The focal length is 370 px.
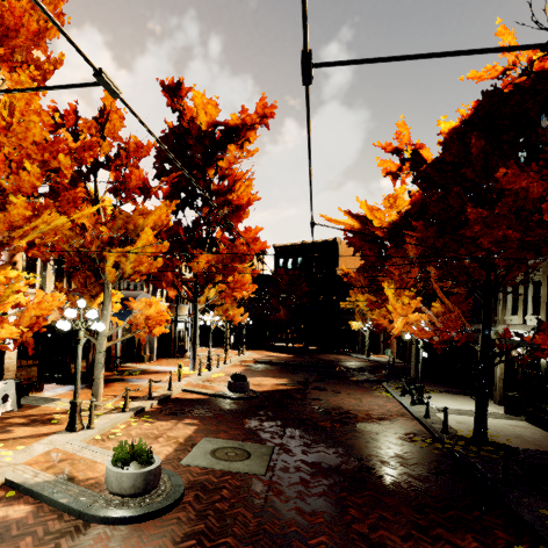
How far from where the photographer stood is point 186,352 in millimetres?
32206

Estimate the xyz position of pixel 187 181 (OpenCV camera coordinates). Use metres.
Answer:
(-4.93, -5.03, 21.00)

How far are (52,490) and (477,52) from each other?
27.4ft

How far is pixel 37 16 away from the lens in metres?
8.26

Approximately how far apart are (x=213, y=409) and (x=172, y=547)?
8559 mm

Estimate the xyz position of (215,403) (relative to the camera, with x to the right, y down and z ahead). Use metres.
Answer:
(-2.44, 5.34, 14.55)

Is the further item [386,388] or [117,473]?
[386,388]

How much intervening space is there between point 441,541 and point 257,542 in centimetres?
313

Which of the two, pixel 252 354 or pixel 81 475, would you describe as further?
pixel 252 354

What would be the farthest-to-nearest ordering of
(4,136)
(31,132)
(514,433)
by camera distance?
(514,433), (31,132), (4,136)

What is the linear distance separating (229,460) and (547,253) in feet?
32.6

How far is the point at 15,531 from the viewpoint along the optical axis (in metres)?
5.10

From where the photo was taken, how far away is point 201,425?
11420mm

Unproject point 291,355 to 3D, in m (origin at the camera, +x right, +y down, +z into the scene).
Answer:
(1.65, 8.36, 36.88)

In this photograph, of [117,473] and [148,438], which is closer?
[117,473]

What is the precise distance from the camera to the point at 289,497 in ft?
23.3

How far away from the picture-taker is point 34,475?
670 centimetres

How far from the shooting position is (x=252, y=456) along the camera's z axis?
29.8ft

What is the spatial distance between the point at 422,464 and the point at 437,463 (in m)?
0.48

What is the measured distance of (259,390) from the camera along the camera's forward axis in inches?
704

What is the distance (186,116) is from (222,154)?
295 cm

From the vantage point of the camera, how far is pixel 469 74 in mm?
9244

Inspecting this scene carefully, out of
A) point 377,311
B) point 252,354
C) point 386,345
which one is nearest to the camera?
point 377,311
